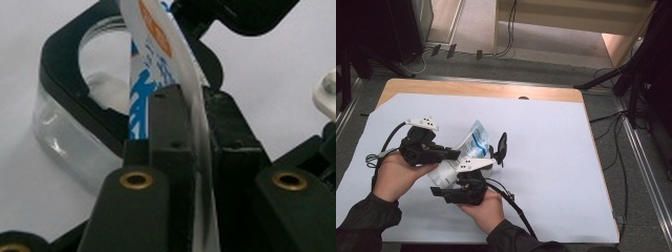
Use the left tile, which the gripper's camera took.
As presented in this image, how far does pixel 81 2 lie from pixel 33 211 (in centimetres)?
15.9

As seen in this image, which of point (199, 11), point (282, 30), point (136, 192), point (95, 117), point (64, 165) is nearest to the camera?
point (136, 192)

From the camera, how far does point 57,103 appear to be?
0.175m

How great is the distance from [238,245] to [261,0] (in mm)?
134

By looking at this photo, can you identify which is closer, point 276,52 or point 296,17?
point 276,52

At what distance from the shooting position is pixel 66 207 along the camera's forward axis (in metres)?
0.224

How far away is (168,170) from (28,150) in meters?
0.171

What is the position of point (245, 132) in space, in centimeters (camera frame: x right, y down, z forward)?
(1.7, 0.1, 8.7)

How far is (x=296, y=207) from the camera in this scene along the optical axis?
67 millimetres

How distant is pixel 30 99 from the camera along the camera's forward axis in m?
0.243

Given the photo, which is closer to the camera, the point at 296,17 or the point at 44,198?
the point at 44,198

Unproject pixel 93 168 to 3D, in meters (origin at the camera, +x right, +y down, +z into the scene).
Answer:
(-0.039, 0.022, 0.207)

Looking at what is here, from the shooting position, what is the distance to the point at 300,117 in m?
0.320

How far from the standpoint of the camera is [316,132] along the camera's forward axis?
0.319m

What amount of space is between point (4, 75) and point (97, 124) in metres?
0.111

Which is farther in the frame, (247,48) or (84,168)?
(247,48)

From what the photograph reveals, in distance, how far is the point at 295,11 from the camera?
1.245ft

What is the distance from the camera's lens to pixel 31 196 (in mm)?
219

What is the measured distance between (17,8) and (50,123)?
0.381 feet

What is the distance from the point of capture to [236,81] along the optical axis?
31.2cm

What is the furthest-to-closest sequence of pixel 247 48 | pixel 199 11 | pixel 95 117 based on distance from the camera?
pixel 247 48
pixel 199 11
pixel 95 117

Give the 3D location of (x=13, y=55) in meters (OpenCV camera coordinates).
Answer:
(-0.101, -0.046, 0.252)

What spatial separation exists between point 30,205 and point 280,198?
0.178 m
